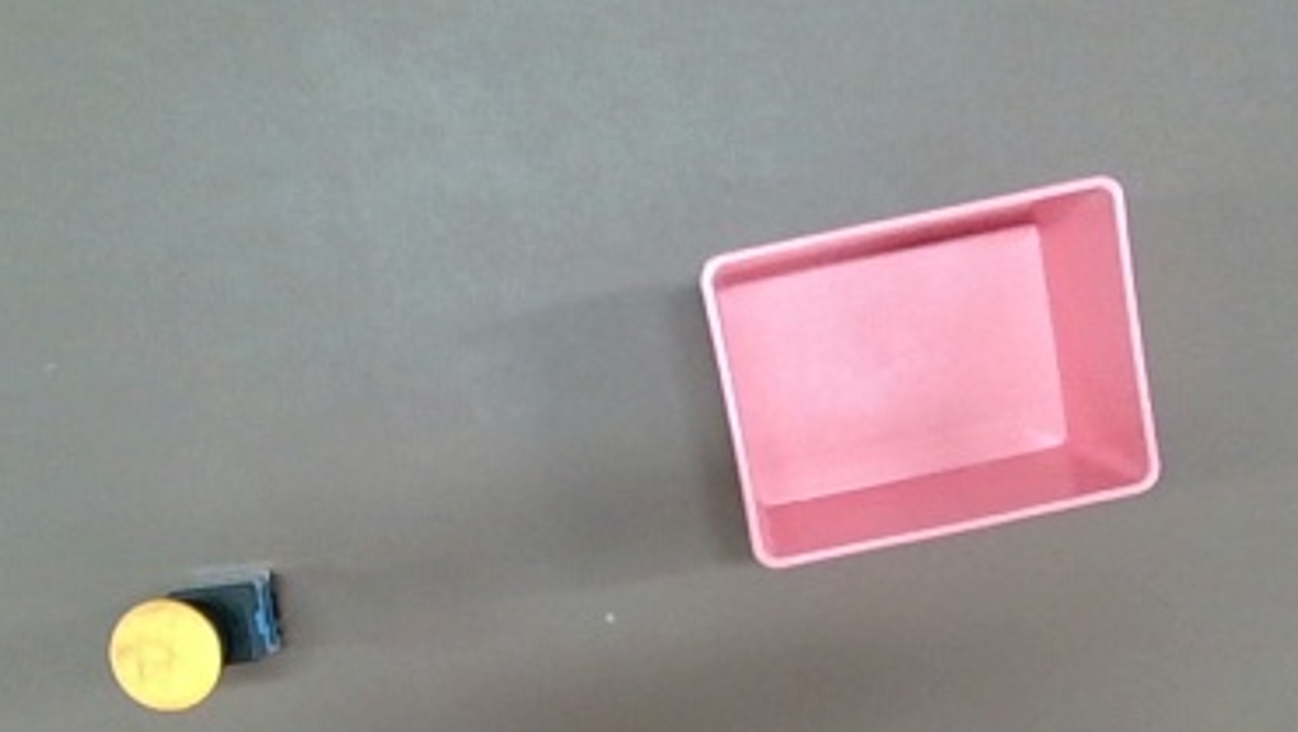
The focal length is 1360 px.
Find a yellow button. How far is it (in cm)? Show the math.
Location: (166, 653)
Opposite edges: (110, 654), (222, 654)
Apparent size = 222 - 110 = 112 px
Actual size ≈ 3.9 cm
Distance = focal length * actual size / apparent size = 1360 * 3.9 / 112 = 47.4 cm
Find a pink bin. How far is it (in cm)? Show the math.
Location: (935, 366)
Opposite edges: (730, 414), (1139, 332)
Apparent size = sqrt((1139 - 730)^2 + (414 - 332)^2) = 417 px
Actual size ≈ 15.4 cm
Distance = focal length * actual size / apparent size = 1360 * 15.4 / 417 = 50.2 cm
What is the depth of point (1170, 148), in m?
0.520
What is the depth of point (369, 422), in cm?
53.0
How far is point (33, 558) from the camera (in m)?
0.536
